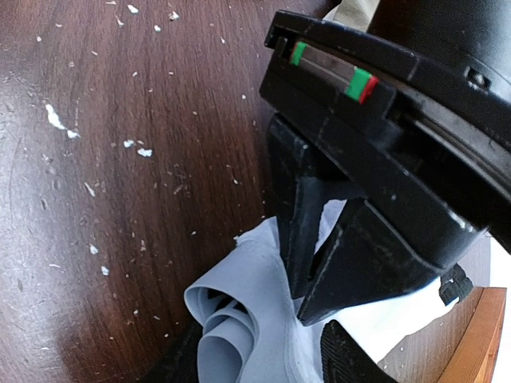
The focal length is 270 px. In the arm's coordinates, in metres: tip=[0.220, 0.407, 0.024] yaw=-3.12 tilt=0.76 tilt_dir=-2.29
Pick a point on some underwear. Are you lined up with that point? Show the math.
Underwear: pixel (239, 318)
Spot straight below the gripper: (263, 335)
Error right in the image ≈ -0.011 m
Error up in the image ≈ 0.010 m
Image right, in the arm's axes = (cos(yaw), sin(yaw)) = (cos(-3.12), sin(-3.12)) = (-1.000, -0.022)
Image up, in the arm's axes = (-sin(yaw), cos(yaw)) = (0.022, -1.000)
Move = error right × image right + error up × image up = -0.011 × (-1.000, -0.022) + 0.010 × (0.022, -1.000) = (0.011, -0.010) m
New position = tip + move = (0.220, 0.407) + (0.011, -0.010) = (0.231, 0.397) m
Distance to move = √(0.011² + (-0.010)²) = 0.015 m
Lined up (within 0.02 m)? 0.015 < 0.02, so yes
